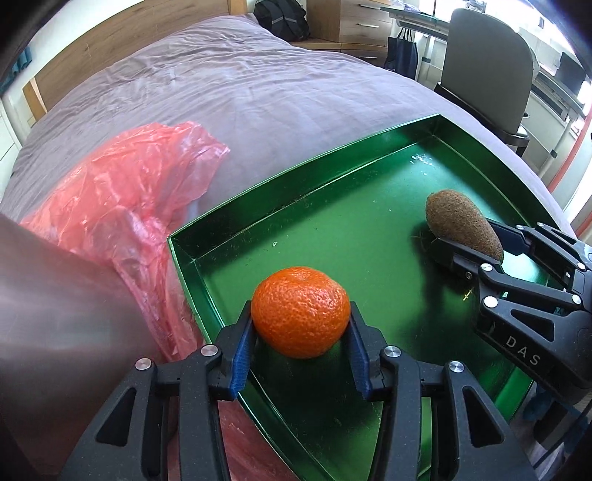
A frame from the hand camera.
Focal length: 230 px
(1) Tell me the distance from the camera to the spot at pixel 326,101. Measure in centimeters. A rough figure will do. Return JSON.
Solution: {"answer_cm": 24}
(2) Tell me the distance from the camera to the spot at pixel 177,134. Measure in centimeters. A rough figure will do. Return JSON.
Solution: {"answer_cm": 15}
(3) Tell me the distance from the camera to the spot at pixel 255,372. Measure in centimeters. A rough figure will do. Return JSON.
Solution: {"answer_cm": 11}
